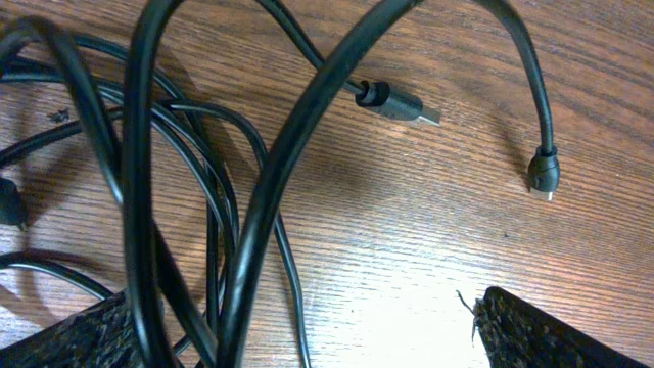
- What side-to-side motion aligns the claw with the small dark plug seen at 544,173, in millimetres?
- The side-to-side move that centers the gripper on the small dark plug seen at 544,173 is 87 mm right.
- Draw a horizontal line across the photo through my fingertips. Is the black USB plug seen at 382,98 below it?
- No.
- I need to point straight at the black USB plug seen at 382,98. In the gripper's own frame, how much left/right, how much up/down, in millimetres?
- In the end effector's frame, pointing the fingers straight at the black USB plug seen at 382,98 calls for a shift of 19 mm right and 49 mm up.
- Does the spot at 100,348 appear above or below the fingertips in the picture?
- In the picture, the spot at 100,348 is below the fingertips.
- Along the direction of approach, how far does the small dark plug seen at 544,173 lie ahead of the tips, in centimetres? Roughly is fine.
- Along the tool axis, the small dark plug seen at 544,173 sits beyond the tool tip by 5 cm.
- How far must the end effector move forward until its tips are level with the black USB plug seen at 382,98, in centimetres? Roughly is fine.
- Moving straight along its axis, the tool tip reaches the level of the black USB plug seen at 382,98 after 4 cm.
